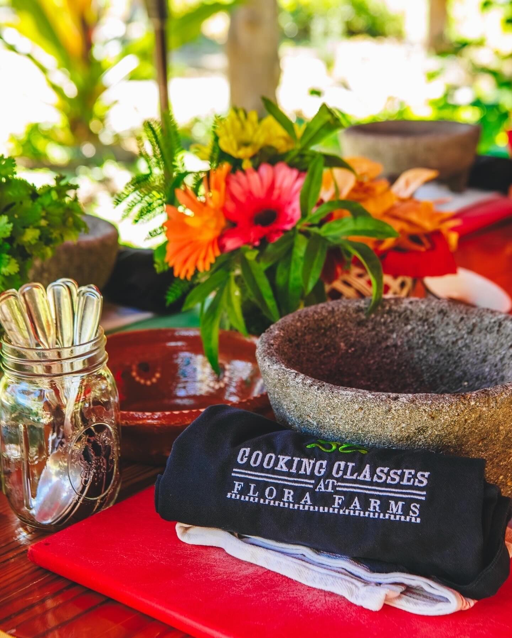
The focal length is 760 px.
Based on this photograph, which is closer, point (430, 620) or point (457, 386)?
point (430, 620)

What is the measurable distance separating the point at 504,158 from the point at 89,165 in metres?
2.99

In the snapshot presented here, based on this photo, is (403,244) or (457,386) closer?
(457,386)

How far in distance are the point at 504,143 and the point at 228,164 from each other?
2.36 metres

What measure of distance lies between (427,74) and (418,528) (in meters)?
2.79

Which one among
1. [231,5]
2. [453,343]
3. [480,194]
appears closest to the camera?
[453,343]

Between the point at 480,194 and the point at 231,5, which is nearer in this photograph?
the point at 480,194

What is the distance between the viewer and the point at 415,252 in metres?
0.85

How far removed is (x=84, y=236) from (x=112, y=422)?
43 centimetres

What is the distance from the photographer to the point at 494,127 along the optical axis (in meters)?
2.33

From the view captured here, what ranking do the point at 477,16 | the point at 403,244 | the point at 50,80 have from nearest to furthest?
1. the point at 403,244
2. the point at 50,80
3. the point at 477,16

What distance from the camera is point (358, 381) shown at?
28.2 inches

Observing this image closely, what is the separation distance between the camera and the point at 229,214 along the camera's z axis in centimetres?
73

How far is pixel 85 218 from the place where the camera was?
108cm

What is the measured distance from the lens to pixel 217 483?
519 millimetres

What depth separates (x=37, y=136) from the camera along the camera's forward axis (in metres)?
4.56

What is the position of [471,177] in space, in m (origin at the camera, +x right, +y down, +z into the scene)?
(0.47, -0.31, 1.66)

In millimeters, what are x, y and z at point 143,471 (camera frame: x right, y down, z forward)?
(-102, 138, 691)

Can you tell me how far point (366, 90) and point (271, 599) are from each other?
326 cm

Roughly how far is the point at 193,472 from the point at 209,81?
6091mm

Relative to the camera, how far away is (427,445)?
519mm

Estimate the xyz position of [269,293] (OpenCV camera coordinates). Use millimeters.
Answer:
(13, -24, 713)

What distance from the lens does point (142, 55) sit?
450cm
